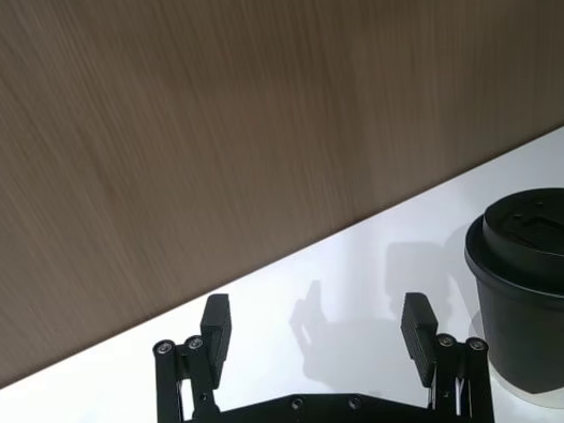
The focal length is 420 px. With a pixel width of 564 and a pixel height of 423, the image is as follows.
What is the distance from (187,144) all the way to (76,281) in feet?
0.481

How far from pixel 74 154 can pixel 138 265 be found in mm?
107

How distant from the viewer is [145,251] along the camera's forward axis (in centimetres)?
37.1

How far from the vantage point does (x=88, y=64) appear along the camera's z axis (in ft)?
0.997

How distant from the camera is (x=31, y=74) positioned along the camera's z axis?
293 millimetres

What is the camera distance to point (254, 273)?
0.416 metres

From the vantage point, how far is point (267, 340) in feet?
1.097

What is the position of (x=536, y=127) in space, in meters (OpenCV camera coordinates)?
(0.325, -0.107, 0.522)

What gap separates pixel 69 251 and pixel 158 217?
0.074 metres

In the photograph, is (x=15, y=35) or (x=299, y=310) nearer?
(x=15, y=35)

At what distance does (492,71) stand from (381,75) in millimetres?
151

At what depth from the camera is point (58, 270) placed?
0.347 meters

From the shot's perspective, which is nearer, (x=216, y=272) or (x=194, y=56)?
(x=194, y=56)

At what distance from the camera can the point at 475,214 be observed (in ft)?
1.345

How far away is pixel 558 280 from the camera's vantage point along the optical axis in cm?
18.4

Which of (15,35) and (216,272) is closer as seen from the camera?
(15,35)

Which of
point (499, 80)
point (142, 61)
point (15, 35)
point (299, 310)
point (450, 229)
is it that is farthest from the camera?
point (499, 80)

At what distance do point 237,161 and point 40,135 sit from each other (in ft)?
0.492

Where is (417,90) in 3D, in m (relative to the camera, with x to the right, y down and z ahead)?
(0.138, -0.123, 0.426)

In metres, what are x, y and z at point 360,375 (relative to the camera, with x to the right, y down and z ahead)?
(0.054, 0.112, 0.284)

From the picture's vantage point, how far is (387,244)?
40.4 centimetres

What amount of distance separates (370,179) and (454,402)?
1.078 ft

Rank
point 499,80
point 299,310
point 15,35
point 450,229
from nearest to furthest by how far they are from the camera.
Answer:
point 15,35 < point 299,310 < point 450,229 < point 499,80
